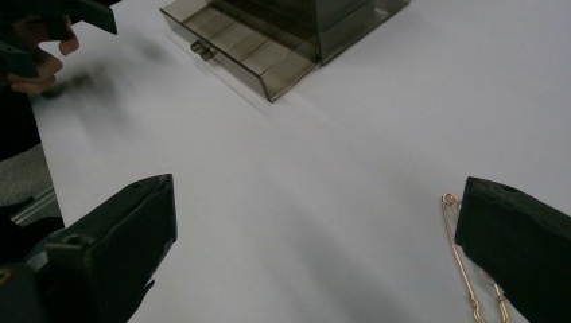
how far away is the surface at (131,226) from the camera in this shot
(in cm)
That's 6.6 cm.

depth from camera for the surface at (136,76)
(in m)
About 0.355 m.

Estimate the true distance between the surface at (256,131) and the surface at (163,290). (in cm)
Estimated: 13.9 cm.

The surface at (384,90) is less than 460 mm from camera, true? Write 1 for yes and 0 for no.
1

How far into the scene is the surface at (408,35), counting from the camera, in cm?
I'd say 28.1 cm.

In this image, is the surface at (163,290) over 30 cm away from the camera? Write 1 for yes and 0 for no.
0

